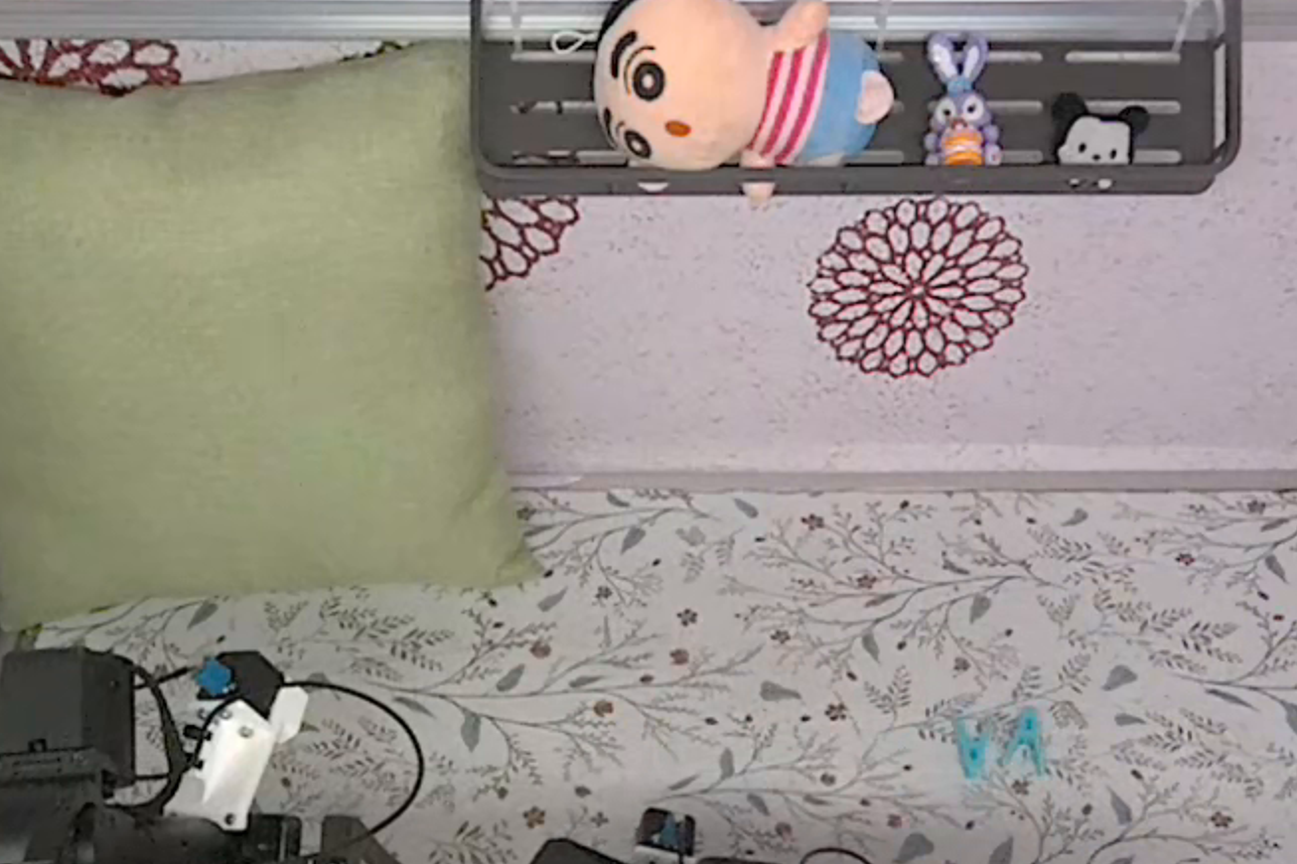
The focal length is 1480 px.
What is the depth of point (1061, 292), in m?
1.159
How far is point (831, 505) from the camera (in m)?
1.237
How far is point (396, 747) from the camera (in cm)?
107.6
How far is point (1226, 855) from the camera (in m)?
1.024
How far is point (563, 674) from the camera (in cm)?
112.1
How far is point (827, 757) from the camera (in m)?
1.068
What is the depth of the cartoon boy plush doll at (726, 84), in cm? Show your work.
Endpoints: (602, 11), (849, 156)
Actual size ~ 17.0 cm
Size in the image = sqrt((849 - 602)**2 + (156 - 11)**2) = 286 px
Distance = focal length * actual size / size in the image = 1480 * 17.0 / 286 = 88.0 cm
